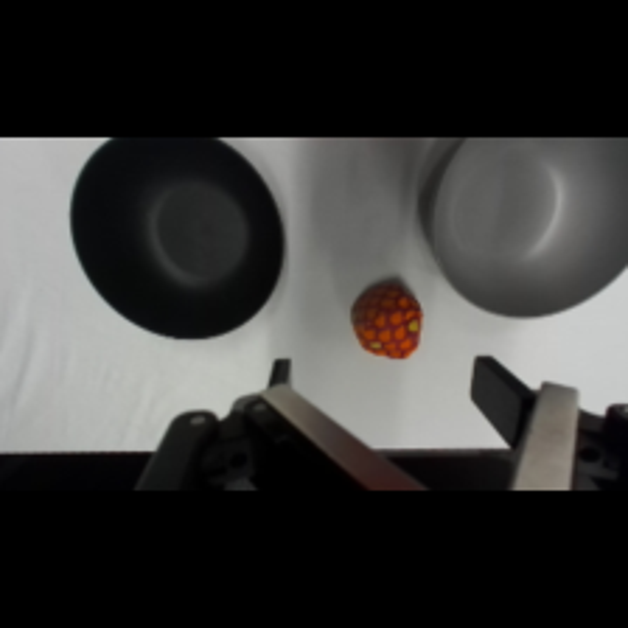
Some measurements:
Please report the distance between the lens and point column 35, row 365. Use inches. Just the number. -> 15.3
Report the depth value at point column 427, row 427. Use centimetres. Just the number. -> 41.3
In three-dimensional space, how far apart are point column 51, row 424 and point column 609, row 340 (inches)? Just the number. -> 25.8
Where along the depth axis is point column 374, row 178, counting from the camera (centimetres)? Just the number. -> 32.2
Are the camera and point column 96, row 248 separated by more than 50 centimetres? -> No.
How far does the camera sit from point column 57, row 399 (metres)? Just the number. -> 0.402
